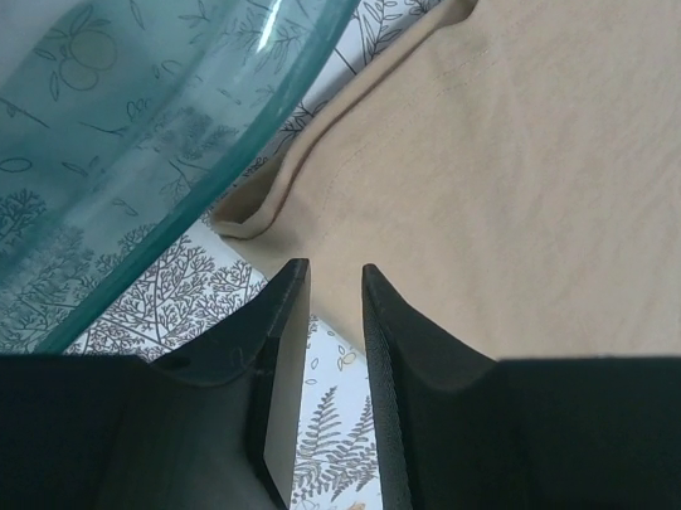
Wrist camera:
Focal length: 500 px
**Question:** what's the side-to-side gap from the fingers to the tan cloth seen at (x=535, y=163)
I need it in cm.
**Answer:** 9.3 cm right

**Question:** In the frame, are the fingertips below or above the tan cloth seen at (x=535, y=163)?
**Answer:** below

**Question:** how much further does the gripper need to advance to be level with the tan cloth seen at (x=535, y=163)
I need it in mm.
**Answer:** 82 mm

